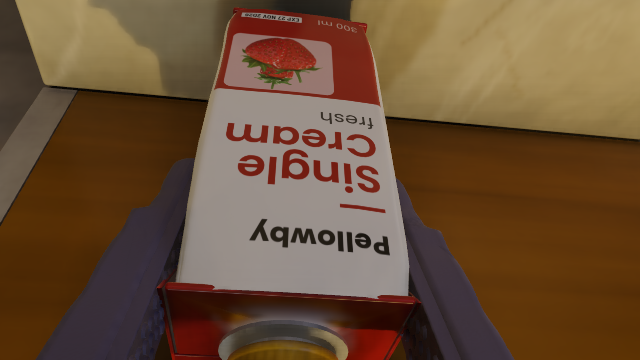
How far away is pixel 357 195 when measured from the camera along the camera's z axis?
4.69 inches

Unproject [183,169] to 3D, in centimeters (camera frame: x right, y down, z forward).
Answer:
(-4.3, -0.3, 15.0)

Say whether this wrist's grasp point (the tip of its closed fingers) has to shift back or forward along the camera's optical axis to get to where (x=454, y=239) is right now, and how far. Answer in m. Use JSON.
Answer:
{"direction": "forward", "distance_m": 0.028}

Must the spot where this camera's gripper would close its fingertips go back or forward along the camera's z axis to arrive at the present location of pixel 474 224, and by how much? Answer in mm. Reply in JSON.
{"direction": "forward", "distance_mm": 35}

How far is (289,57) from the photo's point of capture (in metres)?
0.158

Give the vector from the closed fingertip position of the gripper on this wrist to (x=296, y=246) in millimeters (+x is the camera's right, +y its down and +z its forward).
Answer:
(6, 12, -62)

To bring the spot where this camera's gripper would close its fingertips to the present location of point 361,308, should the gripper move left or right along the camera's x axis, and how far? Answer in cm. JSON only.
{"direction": "right", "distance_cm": 2.0}

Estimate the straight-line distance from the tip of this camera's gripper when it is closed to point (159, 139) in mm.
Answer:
80

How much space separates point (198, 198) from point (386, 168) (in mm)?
50

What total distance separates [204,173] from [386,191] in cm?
4.7

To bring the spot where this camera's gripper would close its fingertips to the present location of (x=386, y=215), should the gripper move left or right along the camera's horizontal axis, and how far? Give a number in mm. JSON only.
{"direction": "right", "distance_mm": 28}

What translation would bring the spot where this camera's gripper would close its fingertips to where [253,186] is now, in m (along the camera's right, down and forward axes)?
(-0.005, -0.001, -0.051)

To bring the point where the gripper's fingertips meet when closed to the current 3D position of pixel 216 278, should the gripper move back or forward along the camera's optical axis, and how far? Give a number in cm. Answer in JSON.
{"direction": "back", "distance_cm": 6.9}

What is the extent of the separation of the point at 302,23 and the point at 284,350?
0.119 m

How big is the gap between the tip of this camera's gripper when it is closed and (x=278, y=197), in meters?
0.053

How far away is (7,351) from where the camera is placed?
142 millimetres

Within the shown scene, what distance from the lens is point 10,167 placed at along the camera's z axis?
192 mm

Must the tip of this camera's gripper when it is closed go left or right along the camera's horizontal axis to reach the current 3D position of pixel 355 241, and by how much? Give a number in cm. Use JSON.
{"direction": "right", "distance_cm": 1.9}

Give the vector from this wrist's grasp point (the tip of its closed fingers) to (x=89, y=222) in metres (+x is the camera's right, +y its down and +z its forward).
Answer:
(-0.076, 0.013, 0.011)

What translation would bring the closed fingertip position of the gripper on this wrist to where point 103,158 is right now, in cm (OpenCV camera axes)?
(-8.2, -1.2, 3.4)
